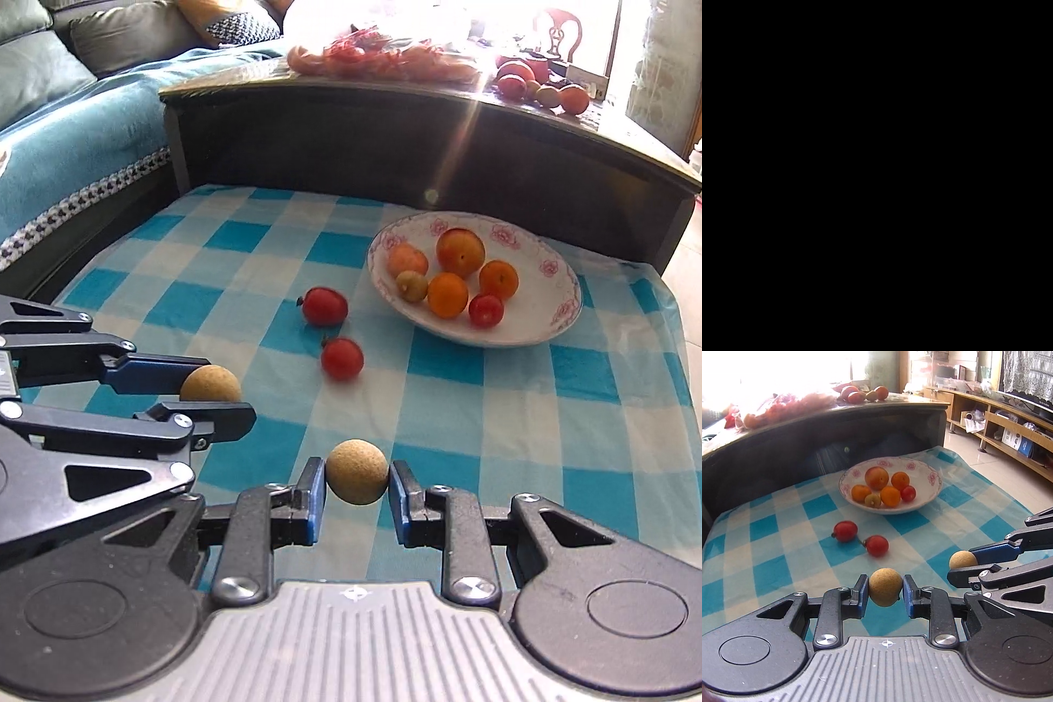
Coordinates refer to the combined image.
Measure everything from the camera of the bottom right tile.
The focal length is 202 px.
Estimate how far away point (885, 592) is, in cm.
13.9
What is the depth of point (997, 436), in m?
1.123
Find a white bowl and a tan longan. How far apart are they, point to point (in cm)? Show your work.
White bowl: at (928, 478), depth ≈ 37.4 cm
Tan longan: at (885, 587), depth ≈ 14.0 cm
Gap across the image ≈ 16.5 cm
Depth gap = 37.4 − 14.0 = 23.4 cm
Straight-line distance = √(gap across the image² + depth gap²) = √(16.5² + 23.4²) = 28.6 cm
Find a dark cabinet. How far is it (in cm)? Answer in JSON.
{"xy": [806, 440], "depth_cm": 35.2}
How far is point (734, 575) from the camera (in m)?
0.233
